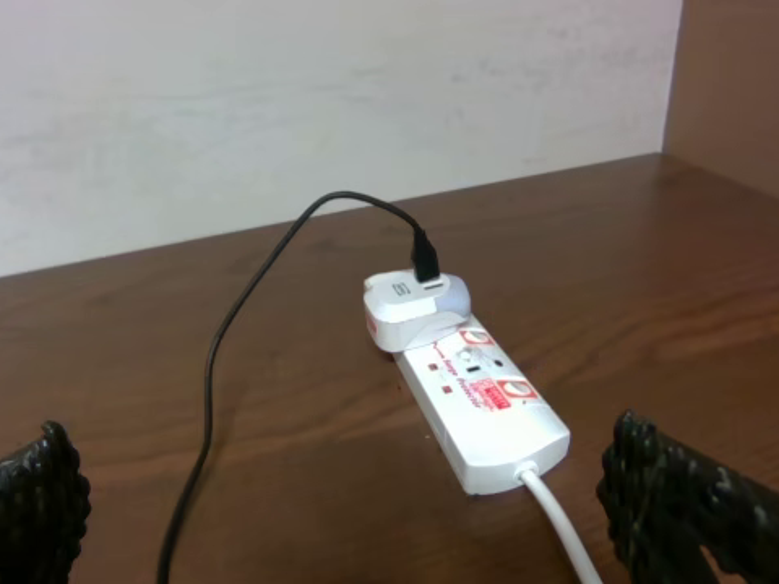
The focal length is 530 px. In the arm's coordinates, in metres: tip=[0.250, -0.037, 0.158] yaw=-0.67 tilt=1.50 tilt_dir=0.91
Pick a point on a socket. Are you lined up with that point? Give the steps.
Socket: at (471, 390)
Going straight down, the gripper lands: below the image
Gap right in the image ~ 0.061 m
Gap up in the image ~ 0.177 m
Image right, in the arm's axes = (cos(yaw), sin(yaw)) = (cos(-0.67), sin(-0.67)) = (0.784, -0.621)
Image up, in the arm's axes = (-sin(yaw), cos(yaw)) = (0.621, 0.784)
Move = gap right * image right + gap up * image up = 0.061 * (0.784, -0.621) + 0.177 * (0.621, 0.784) = (0.158, 0.101) m
Target = tip + move = (0.250, -0.037) + (0.158, 0.101) = (0.408, 0.064) m
Distance to move = sqrt(0.158**2 + 0.101**2) = 0.188 m
Lined up (within 0.02 m)? 0.188 >= 0.02, so no
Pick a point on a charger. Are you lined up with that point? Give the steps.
Charger: at (414, 310)
Going straight down, the gripper lands: below the image
Gap right in the image ~ 0.036 m
Gap up in the image ~ 0.227 m
Image right, in the arm's axes = (cos(yaw), sin(yaw)) = (cos(-0.67), sin(-0.67)) = (0.784, -0.621)
Image up, in the arm's axes = (-sin(yaw), cos(yaw)) = (0.621, 0.784)
Move = gap right * image right + gap up * image up = 0.036 * (0.784, -0.621) + 0.227 * (0.621, 0.784) = (0.169, 0.156) m
Target = tip + move = (0.250, -0.037) + (0.169, 0.156) = (0.419, 0.119) m
Distance to move = sqrt(0.169**2 + 0.156**2) = 0.230 m
Lined up (within 0.02 m)? 0.230 >= 0.02, so no
